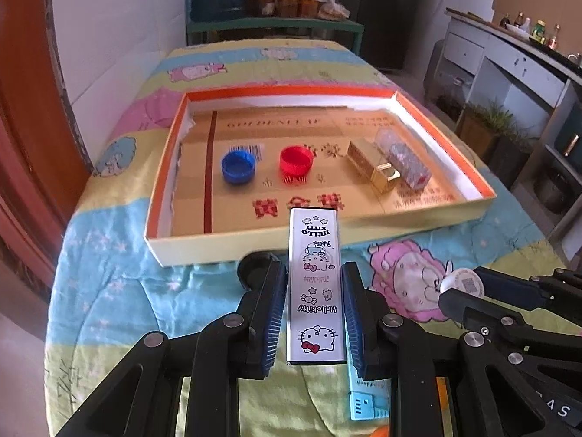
[request] To drag a cursor across this photo from the blue cap at pixel [237, 163] to the white QR-code cap at pixel [466, 281], which way would you move the mouse, left or right?
(a) left
(b) right
[reply] b
[request] Sweeping sideways from the photo's centre, which direction gets you to the edge without ever passing the white QR-code cap at pixel [466, 281], left or right?
(a) left
(b) right
[reply] a
[request] With view-space z negative in front of the camera, would the blue cap at pixel [237, 163] or the white QR-code cap at pixel [466, 281] have a z of greater magnitude? Select the white QR-code cap at pixel [466, 281] or the blue cap at pixel [237, 163].
(a) the blue cap
(b) the white QR-code cap
[reply] a
